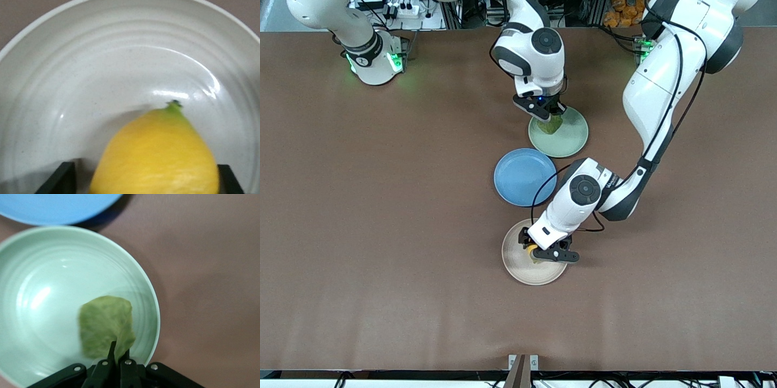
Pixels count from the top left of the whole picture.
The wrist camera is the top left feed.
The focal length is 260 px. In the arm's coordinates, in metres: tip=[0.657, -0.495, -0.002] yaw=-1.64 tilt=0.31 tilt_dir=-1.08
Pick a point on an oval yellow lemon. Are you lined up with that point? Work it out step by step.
Oval yellow lemon: at (154, 178)
Spot straight below the gripper: (146, 177)
Gap right in the picture ~ -0.006 m (measured in the arm's xy plane; from this camera angle, the point appears right of the landing spot)
Gap up in the picture ~ 0.016 m
Picture right, in the arm's axes = (cos(yaw), sin(yaw)) = (cos(-1.64), sin(-1.64)) = (-0.069, -0.998)
Picture up, in the arm's axes = (-sin(yaw), cos(yaw)) = (0.998, -0.069)
Move = gap right * picture right + gap up * picture up = -0.006 * (-0.069, -0.998) + 0.016 * (0.998, -0.069) = (0.016, 0.005) m
New position = tip + move = (0.657, -0.495) + (0.016, 0.005) = (0.673, -0.490) m
Length of the move = sqrt(0.016**2 + 0.005**2) = 0.017 m
Lined up (within 0.02 m)? 0.017 < 0.02, so yes
